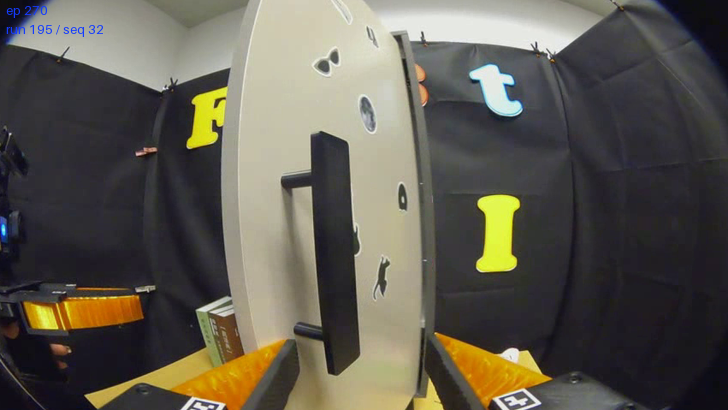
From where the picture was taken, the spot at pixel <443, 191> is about 35.2in away.
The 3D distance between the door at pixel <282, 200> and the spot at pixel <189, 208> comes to 43.8in.
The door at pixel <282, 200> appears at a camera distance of 6.3in.
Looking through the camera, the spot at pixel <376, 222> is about 11.0in away.
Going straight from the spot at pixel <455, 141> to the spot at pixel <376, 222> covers 29.1in.
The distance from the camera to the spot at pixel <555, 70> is 32.6in.
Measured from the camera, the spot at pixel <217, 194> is 39.6in away.
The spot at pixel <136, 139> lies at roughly 38.3in from the camera.
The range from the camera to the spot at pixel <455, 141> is 35.3in.
